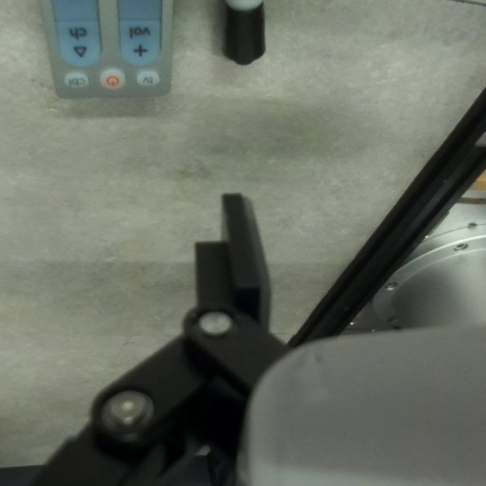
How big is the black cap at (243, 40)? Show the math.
Physical size: about 2.2 cm
Edges: (243, 11), (244, 64)
Size in the image = sqrt((244 - 243)^2 + (64 - 11)^2) = 53 px
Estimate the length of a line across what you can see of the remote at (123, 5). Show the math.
Physical size: about 4.6 cm
Edges: (41, 5), (172, 5)
Size in the image = 172 - 41 = 131 px
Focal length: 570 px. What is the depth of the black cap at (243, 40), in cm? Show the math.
Distance from the camera = focal length * physical size / size in the image = 570 * 2.2 / 53 = 23.7 cm
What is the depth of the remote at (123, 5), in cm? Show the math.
Distance from the camera = focal length * physical size / size in the image = 570 * 4.6 / 131 = 20.0 cm
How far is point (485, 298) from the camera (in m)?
0.37
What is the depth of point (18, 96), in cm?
25.4
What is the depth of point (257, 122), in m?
0.28
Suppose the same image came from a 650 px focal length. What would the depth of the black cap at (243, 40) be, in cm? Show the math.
Distance from the camera = focal length * physical size / size in the image = 650 * 2.2 / 53 = 27.0 cm
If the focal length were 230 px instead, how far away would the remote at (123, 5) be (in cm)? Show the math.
Distance from the camera = focal length * physical size / size in the image = 230 * 4.6 / 131 = 8.1 cm
